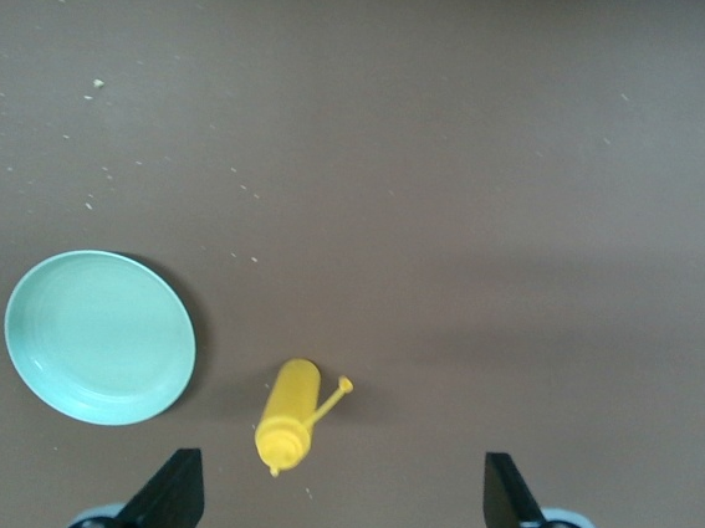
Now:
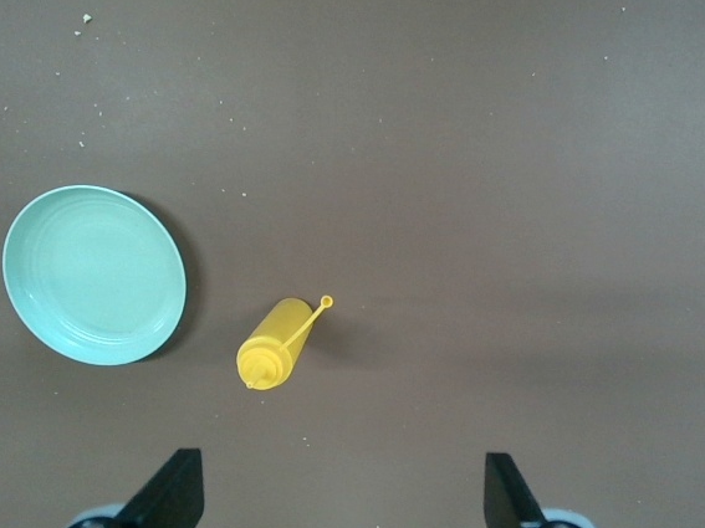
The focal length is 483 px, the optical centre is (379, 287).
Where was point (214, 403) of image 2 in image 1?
[219, 457]
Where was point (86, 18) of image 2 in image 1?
[98, 83]
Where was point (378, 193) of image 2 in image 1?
[387, 260]
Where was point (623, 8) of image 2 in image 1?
[623, 94]
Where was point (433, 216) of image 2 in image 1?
[439, 283]
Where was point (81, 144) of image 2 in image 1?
[89, 207]
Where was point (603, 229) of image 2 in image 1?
[598, 297]
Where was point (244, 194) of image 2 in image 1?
[254, 259]
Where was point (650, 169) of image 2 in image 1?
[643, 243]
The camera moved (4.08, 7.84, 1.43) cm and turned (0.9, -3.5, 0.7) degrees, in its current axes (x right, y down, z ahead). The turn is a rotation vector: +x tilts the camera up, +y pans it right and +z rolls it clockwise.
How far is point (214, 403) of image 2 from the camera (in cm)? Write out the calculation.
In image 1: (219, 457)
Lens distortion: small
Without the rotation = (219, 457) rotated by (-0.9, 3.5, -0.7) degrees = (252, 464)
Disparity in y = 464 - 403 = 61 px
Pixels from centre = 464 - 287 = 177 px
Depth = (focal length * move down - pixels from centre * move ahead) / disparity = (483 * 7.84 - 177 * 1.43) / 61 = (3786.72 - 253.11) / 61 = 3533.61 / 61 = 57.9 cm
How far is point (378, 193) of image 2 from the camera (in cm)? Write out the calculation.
In image 1: (387, 260)
Lens distortion: small
Without the rotation = (387, 260) rotated by (-0.9, 3.5, -0.7) degrees = (416, 267)
Disparity in y = 267 - 193 = 74 px
Pixels from centre = 267 - 287 = -20 px
Depth = (focal length * move down - pixels from centre * move ahead) / disparity = (483 * 7.84 - (-20) * 1.43) / 74 = (3786.72 - (-28.6)) / 74 = 3815.32 / 74 = 51.6 cm
